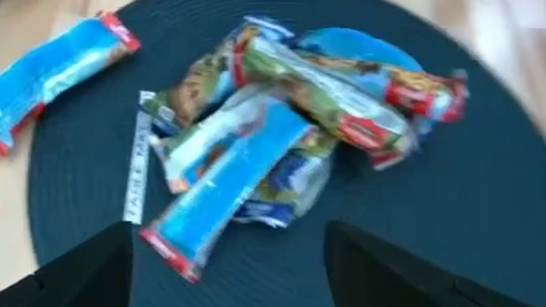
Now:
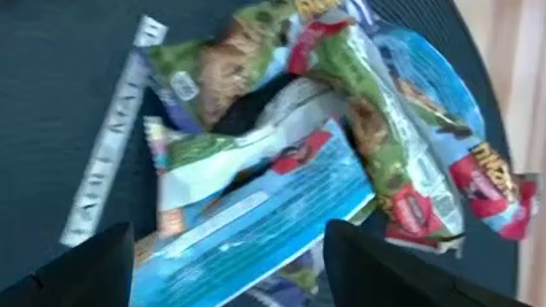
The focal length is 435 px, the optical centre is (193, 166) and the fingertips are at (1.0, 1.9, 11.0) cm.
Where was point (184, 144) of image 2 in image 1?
[172, 140]
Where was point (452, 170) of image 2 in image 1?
[385, 95]
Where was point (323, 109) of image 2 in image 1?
[271, 96]
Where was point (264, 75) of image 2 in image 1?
[216, 90]
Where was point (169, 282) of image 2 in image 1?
[187, 220]
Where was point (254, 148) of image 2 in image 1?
[214, 127]
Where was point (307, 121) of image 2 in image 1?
[256, 104]
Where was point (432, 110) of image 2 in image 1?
[349, 64]
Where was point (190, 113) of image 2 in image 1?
[174, 125]
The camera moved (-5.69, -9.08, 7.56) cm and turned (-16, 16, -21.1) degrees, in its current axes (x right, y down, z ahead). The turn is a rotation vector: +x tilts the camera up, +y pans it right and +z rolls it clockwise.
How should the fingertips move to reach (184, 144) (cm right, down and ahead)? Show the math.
Match in image 1: (172, 140)
Lens distortion: small
With the camera's turn undone = (172, 140) rotated by (16, -16, 21.1) degrees = (79, -21)
Parallax in y = -21 - 144 = -165 px
Pixels from centre = -21 - 166 = -187 px
Depth = (focal length × move down - pixels from centre × move ahead) / parallax = (435 × (-9.08) - (-187) × 7.56) / (-165) = (-3949.8 - (-1413.72)) / (-165) = -2536.08 / (-165) = 15.4 cm
Right of the camera = (x - centre x) × depth / focal length = (184 - 193) × 15.4 / 435 = -0.3 cm
Down from the camera = (y - centre y) × depth / focal length = (144 - 166) × 15.4 / 435 = -0.8 cm
From the fingertips = (right, down, depth) - fingertips = (-0.3, -0.8, 15.4) - (1.0, 1.9, 11.0) = (-1.3, -2.7, 4.4) cm
Between the fingers? no
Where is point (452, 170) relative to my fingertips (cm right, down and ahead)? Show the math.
Match in image 1: (385, 95)
Lens distortion: small
With the camera's turn undone = (385, 95) rotated by (16, -16, 21.1) degrees = (296, 29)
Parallax in x = 296 - 452 = -156 px
Pixels from centre = 296 - 193 = 103 px
Depth = (focal length × move right - pixels from centre × move ahead) / parallax = (435 × (-5.69) - 103 × 7.56) / (-156) = (-2475.15 - 778.68) / (-156) = -3253.83 / (-156) = 20.9 cm
Right of the camera ≈ 12.6 cm
Down from the camera ≈ 0.2 cm
From the fingertips = (right, down, depth) - fingertips = (12.6, 0.2, 20.9) - (1.0, 1.9, 11.0) = (11.6, -1.7, 9.9) cm
Between the fingers? no
